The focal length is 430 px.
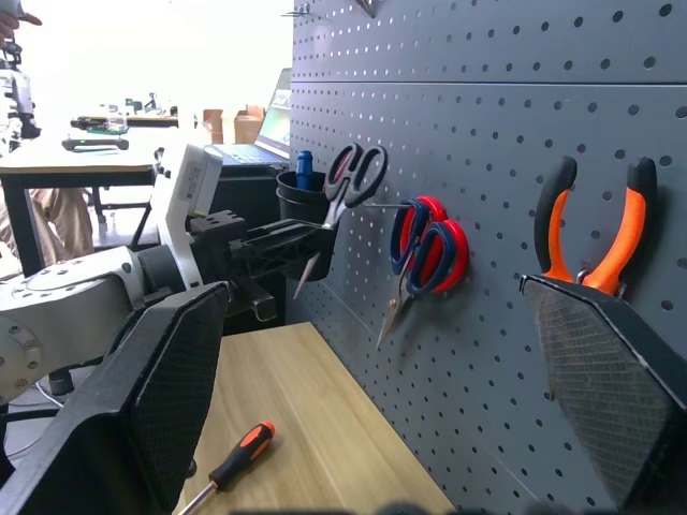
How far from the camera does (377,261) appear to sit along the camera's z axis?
479 millimetres

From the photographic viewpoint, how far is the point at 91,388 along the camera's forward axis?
0.06 m

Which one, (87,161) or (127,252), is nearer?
(127,252)

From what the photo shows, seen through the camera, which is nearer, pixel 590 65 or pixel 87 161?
pixel 590 65

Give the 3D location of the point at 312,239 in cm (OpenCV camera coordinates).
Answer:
(-1.8, -1.4, 30.8)

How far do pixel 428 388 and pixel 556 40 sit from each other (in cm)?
31.0

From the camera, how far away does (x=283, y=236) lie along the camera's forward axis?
30.2 cm

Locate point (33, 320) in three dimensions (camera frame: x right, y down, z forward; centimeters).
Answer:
(-16.3, 3.3, 22.4)

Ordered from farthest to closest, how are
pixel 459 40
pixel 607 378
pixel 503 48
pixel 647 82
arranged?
1. pixel 459 40
2. pixel 503 48
3. pixel 647 82
4. pixel 607 378

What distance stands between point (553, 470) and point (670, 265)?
0.543ft

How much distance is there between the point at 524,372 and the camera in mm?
304

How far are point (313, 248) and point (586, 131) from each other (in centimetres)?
18.9

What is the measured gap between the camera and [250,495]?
1.318 ft

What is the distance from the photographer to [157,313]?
7.9cm

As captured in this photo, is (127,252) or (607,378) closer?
(607,378)

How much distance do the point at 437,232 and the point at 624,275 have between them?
0.465 ft

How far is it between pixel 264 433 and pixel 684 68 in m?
0.44

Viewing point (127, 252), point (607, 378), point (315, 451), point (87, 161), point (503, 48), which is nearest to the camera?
point (607, 378)

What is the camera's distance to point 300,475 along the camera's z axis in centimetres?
42.4

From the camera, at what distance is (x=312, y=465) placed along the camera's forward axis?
436mm

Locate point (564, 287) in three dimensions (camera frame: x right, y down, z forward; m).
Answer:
(0.048, 0.006, 0.089)

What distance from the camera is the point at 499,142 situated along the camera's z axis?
1.000 feet

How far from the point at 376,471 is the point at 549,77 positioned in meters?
0.39
